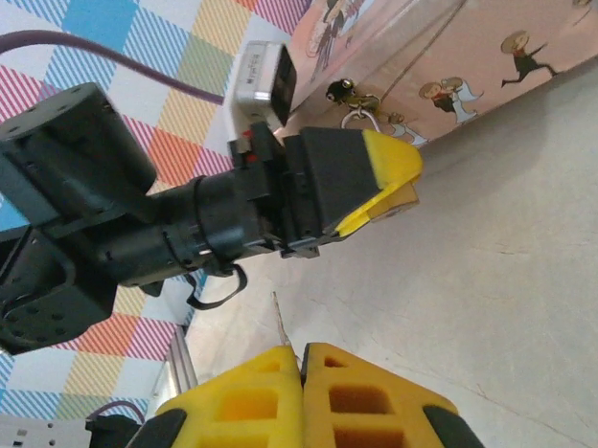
Distance, the tin @ 454,52 to pixel 24,375?
=> Roughly 82.2 cm.
What's the depth of pixel 287,138 in this frame?
=> Roughly 21.4 cm.
Find the padlock. Give the pixel, then the depth in cm.
=> 356,114, 24.8 cm
